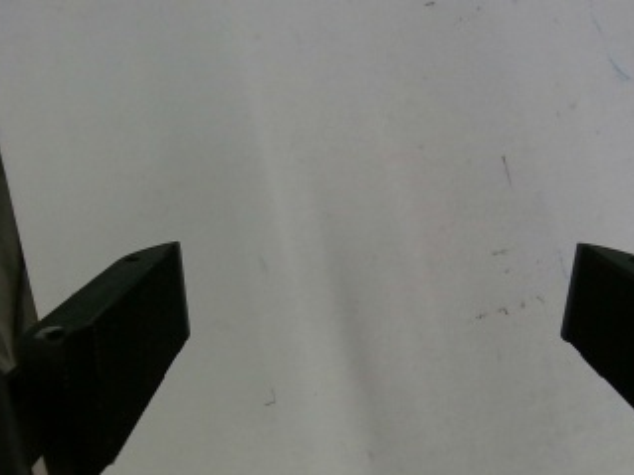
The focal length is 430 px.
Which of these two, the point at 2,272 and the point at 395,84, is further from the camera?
the point at 2,272

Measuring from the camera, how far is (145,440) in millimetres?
209

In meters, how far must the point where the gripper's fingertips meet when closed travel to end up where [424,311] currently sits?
0.103

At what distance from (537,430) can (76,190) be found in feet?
0.820

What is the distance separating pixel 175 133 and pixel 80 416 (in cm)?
17.3

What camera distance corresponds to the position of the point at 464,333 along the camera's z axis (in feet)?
0.660

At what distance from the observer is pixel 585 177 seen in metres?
0.200

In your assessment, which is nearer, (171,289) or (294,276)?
(171,289)

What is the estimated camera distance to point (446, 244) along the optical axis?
203 millimetres

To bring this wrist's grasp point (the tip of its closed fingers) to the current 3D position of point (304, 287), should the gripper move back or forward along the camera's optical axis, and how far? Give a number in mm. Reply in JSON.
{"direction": "forward", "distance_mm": 95}

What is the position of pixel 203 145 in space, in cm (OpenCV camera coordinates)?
(-5.5, -4.5, 21.3)

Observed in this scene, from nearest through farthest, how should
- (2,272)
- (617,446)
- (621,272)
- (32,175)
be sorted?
(621,272), (617,446), (32,175), (2,272)

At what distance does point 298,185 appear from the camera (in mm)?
209

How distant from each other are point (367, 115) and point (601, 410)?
0.178m

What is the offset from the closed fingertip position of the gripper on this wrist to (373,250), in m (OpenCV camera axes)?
(0.014, 0.000, 0.093)

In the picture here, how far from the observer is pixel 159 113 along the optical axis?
0.215m

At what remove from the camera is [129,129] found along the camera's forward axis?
0.216 meters

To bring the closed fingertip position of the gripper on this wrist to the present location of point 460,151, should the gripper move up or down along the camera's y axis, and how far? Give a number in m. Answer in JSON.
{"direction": "up", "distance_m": 0.048}

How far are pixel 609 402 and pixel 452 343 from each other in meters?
0.078

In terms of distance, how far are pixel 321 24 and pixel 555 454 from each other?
23.4 centimetres

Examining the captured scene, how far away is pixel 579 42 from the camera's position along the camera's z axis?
0.667ft

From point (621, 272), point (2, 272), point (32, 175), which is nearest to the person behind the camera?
point (621, 272)

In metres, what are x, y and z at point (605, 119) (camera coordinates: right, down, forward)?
(0.139, -0.057, 0.201)

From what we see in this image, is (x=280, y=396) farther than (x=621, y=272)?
Yes

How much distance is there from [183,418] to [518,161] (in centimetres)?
20.3

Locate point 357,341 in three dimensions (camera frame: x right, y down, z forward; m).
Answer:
(0.020, 0.049, 0.204)

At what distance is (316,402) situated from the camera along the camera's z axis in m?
0.204
